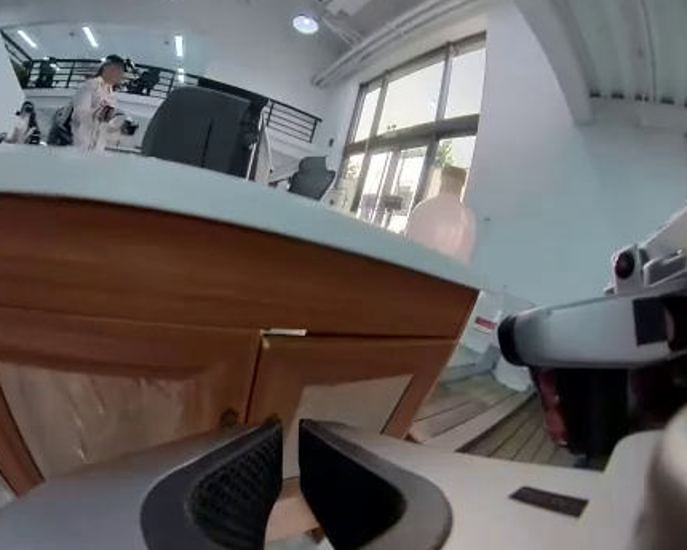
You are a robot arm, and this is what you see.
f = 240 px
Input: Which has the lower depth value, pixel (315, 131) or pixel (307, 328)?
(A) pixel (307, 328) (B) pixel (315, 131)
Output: A
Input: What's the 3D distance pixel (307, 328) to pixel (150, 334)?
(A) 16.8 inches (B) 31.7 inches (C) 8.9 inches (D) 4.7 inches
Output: D
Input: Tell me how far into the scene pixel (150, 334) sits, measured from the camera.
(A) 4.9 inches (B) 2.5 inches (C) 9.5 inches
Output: A
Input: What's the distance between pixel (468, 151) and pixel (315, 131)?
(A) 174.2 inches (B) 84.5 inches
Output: A
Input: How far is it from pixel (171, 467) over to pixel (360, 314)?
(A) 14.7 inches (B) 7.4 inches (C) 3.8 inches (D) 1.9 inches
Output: B
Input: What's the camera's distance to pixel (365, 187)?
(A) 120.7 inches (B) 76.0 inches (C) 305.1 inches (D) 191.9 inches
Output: D
